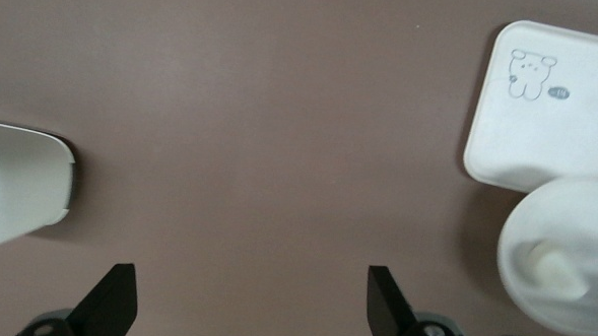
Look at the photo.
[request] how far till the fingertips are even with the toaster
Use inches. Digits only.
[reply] 10.9
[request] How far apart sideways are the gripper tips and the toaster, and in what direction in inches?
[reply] left by 11.7
